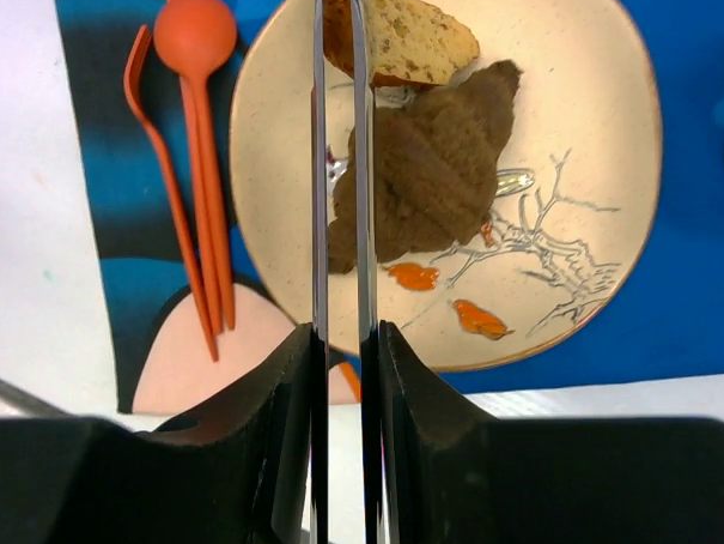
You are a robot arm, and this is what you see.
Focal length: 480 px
**Question:** Which object, the point at (524, 211) or the point at (396, 221), has more distance to the camera?
**Answer:** The point at (524, 211).

**Question:** depth of the point at (345, 380)
Roughly is fine.
**Answer:** 26 centimetres.

**Question:** From the point at (23, 322), how far is the point at (280, 424)? Roughly is fine.
**Answer:** 27 centimetres.

**Question:** How far back from the lens is the point at (549, 59)? Roughly is fine.
**Answer:** 22 centimetres.

**Question:** Would you say the point at (23, 322) is behind the point at (280, 424), depth-wise, from the camera's view?
**Answer:** Yes.

**Question:** The point at (159, 431) is how far from the camera? Roughly is fine.
**Answer:** 7 centimetres.

**Question:** The point at (345, 380) from the point at (524, 211), distance? Roughly is fine.
**Answer:** 13 centimetres.

